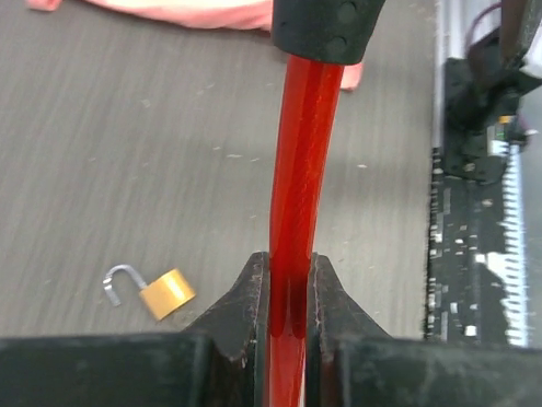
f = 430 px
At what distance from the camera does pixel (370, 232) appear? Tell me briefly.
It's 546 millimetres away.
What distance separates pixel (473, 330) from the camera? Tell me briefly.
Depth: 514 millimetres.
Pixel (461, 95) — depth? Tell me briefly.
Somewhere near 581 millimetres.
what depth is pixel (487, 228) at
Tell me briefly.
Pixel (487, 228) sits about 564 millimetres away.
How far away does pixel (256, 335) sit from the point where this was shot? Tell me briefly.
It's roughly 79 millimetres from the lens.
the camera and pixel (388, 170) more than 800 millimetres apart? Yes or no?
no
Is pixel (365, 14) more than 50 millimetres from where the picture was taken? Yes or no?
yes
